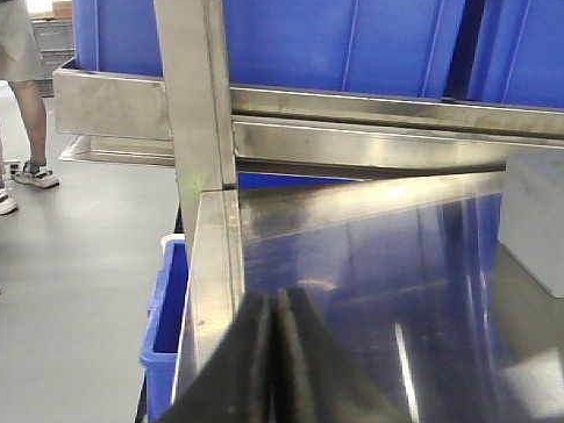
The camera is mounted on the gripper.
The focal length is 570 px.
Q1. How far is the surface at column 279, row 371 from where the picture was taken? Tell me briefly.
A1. 10.9 cm, roughly.

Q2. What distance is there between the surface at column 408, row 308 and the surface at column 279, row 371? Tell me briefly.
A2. That's roughly 32.0 cm.

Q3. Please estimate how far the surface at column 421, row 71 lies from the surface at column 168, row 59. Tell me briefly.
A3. ~30.7 cm

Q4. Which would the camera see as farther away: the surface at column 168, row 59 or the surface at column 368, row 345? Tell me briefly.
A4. The surface at column 168, row 59.

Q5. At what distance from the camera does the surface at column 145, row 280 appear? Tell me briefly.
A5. Maybe 190.9 cm.

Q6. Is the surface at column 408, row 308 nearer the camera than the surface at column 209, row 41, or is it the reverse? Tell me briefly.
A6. The surface at column 408, row 308 is nearer the lens.

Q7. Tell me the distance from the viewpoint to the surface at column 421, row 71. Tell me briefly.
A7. That's 69.4 cm.

